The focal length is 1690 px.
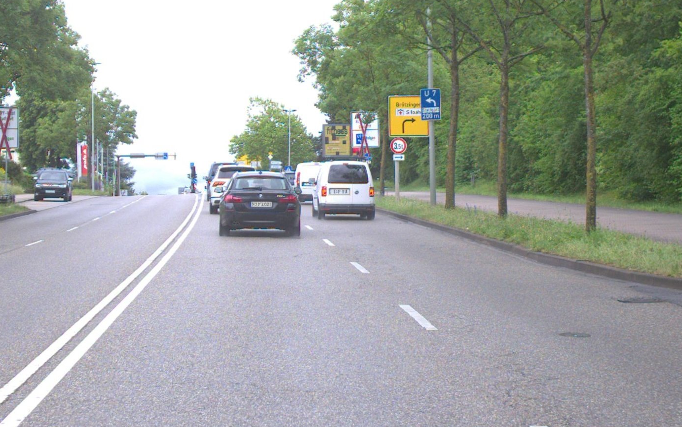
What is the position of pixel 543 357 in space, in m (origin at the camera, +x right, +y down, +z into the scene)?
(1.68, 1.18, 14.13)

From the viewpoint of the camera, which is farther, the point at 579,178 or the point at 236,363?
the point at 579,178

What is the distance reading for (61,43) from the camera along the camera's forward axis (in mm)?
55181

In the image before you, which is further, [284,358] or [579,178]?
[579,178]

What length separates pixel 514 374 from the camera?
12.9 metres

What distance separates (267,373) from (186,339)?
2.52 m

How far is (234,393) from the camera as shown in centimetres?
1144

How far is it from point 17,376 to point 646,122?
4123 cm

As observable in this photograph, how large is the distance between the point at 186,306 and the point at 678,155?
3508 centimetres

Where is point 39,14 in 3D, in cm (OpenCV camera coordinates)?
(-880, -577, 4905)

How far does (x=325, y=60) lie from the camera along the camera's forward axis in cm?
7798

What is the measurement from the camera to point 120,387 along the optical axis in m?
11.8

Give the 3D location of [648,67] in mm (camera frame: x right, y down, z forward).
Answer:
(9694, -4568, 53679)

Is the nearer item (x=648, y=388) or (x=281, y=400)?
(x=281, y=400)

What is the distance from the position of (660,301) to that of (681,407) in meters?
9.56

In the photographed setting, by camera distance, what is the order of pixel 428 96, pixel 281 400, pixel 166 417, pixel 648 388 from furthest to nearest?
pixel 428 96 → pixel 648 388 → pixel 281 400 → pixel 166 417

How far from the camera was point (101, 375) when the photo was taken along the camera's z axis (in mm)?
12431

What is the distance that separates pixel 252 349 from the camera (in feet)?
47.2

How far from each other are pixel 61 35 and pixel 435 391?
38.8 metres

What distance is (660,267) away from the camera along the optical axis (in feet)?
78.1

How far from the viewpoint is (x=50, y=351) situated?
14.0 metres

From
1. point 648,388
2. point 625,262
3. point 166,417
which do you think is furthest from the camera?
point 625,262

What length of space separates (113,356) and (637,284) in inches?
438
